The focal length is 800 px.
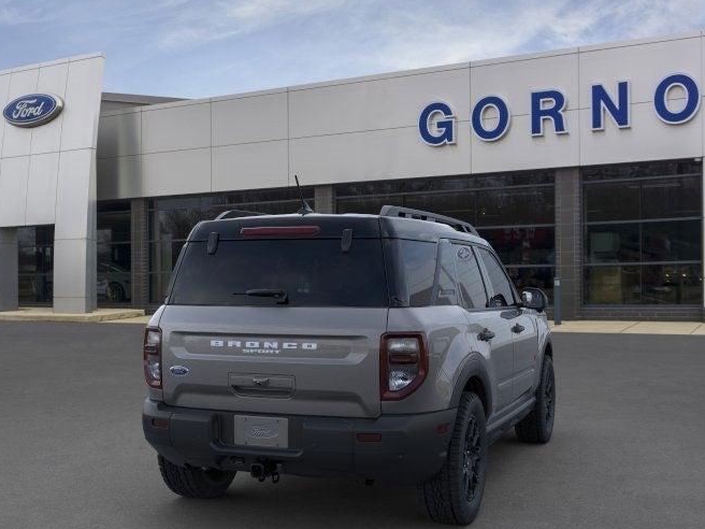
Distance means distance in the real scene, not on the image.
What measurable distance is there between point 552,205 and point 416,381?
731 inches

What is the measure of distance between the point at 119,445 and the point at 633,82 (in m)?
17.6

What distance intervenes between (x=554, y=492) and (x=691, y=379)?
6.24m

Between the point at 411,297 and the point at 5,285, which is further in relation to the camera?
the point at 5,285

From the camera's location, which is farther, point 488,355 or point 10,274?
point 10,274

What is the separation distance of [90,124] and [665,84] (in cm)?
1718

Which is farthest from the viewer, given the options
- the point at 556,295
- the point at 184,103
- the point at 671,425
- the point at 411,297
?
the point at 184,103

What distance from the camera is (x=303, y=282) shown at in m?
4.63

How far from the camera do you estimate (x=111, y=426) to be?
7.77 metres

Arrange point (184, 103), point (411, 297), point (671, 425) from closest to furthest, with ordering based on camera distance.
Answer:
point (411, 297) → point (671, 425) → point (184, 103)

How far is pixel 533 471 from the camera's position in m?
6.08

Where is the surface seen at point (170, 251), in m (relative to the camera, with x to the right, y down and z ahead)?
(-6.31, -0.47, 27.74)

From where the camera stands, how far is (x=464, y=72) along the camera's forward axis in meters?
22.4

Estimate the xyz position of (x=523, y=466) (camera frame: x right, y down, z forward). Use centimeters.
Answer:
(133, 156, 626)

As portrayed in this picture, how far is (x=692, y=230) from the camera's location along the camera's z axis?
67.7ft

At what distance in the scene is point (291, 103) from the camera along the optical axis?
24.8 meters

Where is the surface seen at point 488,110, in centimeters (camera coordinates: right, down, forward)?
(371, -421, 2217)

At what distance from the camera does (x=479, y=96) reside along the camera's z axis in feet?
73.0

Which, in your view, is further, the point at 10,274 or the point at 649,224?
the point at 10,274

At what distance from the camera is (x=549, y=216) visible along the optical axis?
72.7 feet

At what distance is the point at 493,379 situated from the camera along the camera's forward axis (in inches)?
212

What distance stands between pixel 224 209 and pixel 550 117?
10.3 meters

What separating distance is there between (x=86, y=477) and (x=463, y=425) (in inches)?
116
